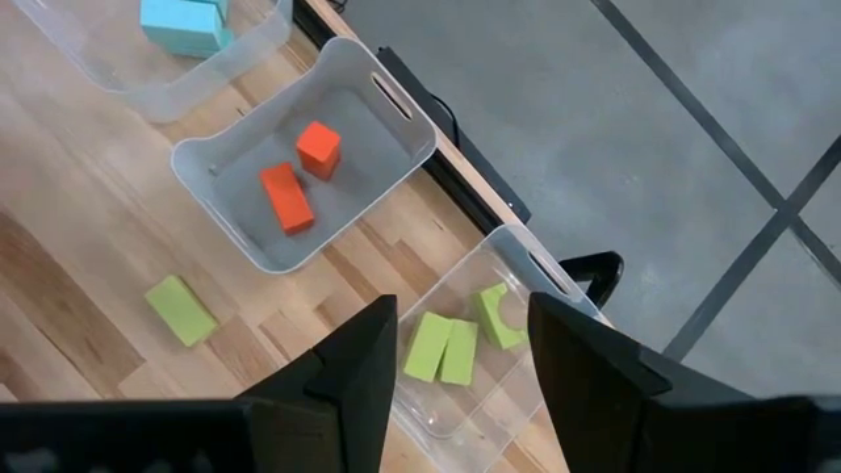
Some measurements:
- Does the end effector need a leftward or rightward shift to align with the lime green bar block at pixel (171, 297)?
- The lime green bar block at pixel (171, 297)? left.
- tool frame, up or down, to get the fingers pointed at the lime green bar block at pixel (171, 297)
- You'd move down.
